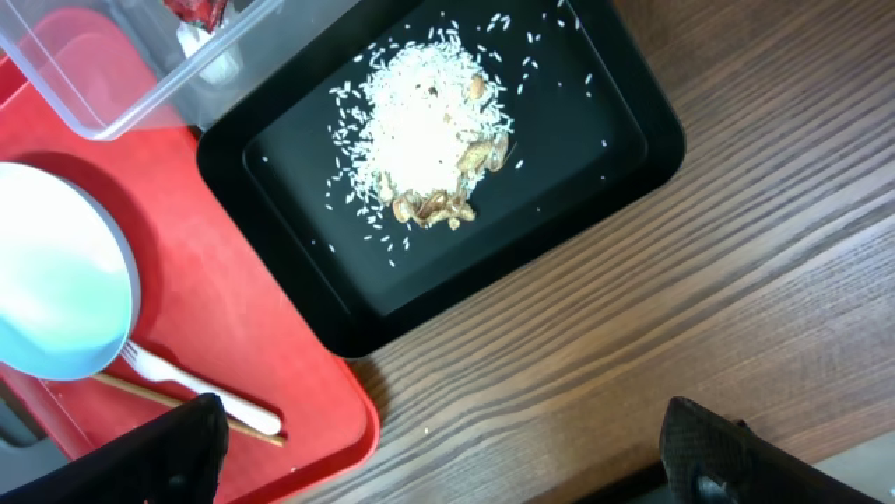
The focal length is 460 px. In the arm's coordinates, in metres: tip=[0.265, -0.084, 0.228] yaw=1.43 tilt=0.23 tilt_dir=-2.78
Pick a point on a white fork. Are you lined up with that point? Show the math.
White fork: at (157, 370)
Going straight down, the gripper lands at: (482, 224)
Gap right in the image ~ -0.276 m
Gap up in the image ~ -0.135 m
Image right, in the arm's axes = (cos(yaw), sin(yaw)) = (cos(1.43), sin(1.43)) = (0.140, 0.990)
Image up, in the arm's axes = (-sin(yaw), cos(yaw)) = (-0.990, 0.140)
Move = gap right * image right + gap up * image up = -0.276 * (0.140, 0.990) + (-0.135) * (-0.990, 0.140) = (0.095, -0.292) m
Goal = tip + move = (0.265, -0.084) + (0.095, -0.292) = (0.360, -0.376) m
Length of the move = sqrt(0.095**2 + (-0.292)**2) = 0.307 m
Lined up (within 0.02 m)? 0.307 >= 0.02, so no
